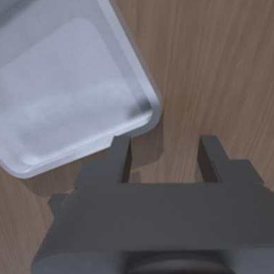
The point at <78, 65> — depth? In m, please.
0.127 meters

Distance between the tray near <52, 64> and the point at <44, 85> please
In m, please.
0.020 meters

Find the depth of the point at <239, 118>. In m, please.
0.118 meters

